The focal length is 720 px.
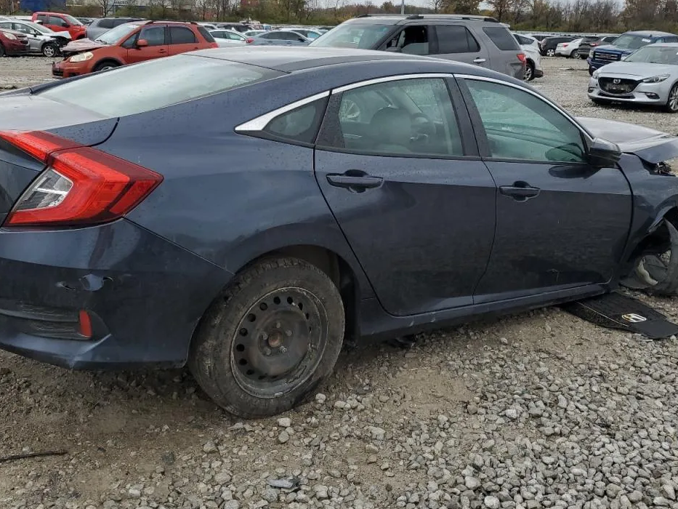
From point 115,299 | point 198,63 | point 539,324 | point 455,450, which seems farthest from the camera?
point 539,324

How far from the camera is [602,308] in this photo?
452cm

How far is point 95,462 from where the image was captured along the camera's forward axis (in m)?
2.83

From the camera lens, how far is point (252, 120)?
295 cm

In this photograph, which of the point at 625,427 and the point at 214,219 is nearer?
the point at 214,219

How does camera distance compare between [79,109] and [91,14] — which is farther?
[91,14]

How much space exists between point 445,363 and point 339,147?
1.34 metres

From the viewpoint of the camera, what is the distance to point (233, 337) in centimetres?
292

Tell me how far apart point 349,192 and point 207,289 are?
78 centimetres

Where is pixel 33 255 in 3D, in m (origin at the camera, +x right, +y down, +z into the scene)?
(-1.10, 0.00, 2.55)

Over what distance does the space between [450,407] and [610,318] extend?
1.52 m

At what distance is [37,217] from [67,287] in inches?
11.1

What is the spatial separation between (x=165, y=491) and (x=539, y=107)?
2.81 m

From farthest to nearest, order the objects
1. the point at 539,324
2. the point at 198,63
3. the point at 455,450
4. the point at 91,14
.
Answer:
the point at 91,14
the point at 539,324
the point at 198,63
the point at 455,450

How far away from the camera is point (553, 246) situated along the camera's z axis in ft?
13.1

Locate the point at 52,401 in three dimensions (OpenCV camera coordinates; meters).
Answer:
(-1.28, 0.66, 3.20)

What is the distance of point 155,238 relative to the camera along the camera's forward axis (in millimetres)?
2592

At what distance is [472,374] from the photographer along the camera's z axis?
3.70 meters

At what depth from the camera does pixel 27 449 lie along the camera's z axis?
113 inches

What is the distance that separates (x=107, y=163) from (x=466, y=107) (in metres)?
1.92

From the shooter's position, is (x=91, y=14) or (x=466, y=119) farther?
(x=91, y=14)

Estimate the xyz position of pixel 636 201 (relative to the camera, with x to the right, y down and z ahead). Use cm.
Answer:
(182, -33, 442)

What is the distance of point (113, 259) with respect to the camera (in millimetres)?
2550
